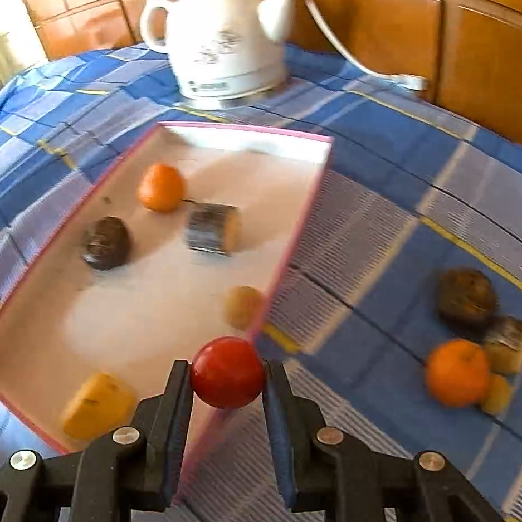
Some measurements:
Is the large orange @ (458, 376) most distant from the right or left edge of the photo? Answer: left
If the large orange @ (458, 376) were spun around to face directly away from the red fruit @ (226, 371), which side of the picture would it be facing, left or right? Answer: right
